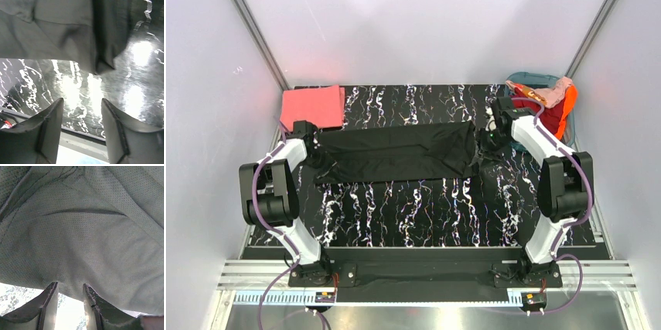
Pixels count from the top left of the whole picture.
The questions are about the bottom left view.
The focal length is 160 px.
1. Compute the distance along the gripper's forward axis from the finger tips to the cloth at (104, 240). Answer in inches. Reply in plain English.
To be level with the cloth at (104, 240), the gripper must still advance 1.0 inches.
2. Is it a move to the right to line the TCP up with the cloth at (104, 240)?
Yep
